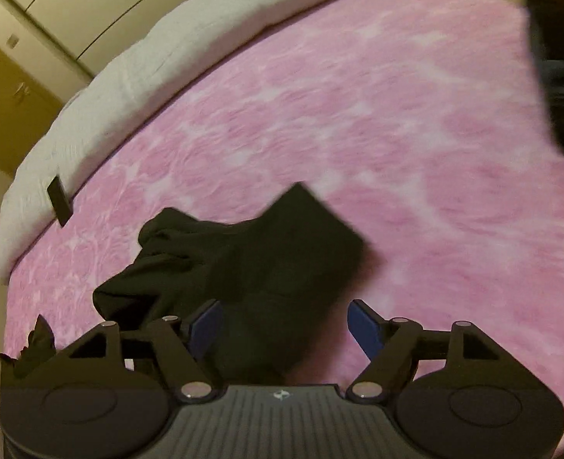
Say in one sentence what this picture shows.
A crumpled dark cloth lies on a pink patterned cover, with black gripper parts in the foreground.
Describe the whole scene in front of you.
Your black gripper reaches in from the bottom over a pink and white patterned cover, where a crumpled dark cloth is lying. A pale, rounded edge runs along the upper left, with a brownish area beyond it. Part of a dark object shows at the upper right.
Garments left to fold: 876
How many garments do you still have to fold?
876 garments
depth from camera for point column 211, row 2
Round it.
63 cm
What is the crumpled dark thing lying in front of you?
A piece of dark cloth, perhaps clothing
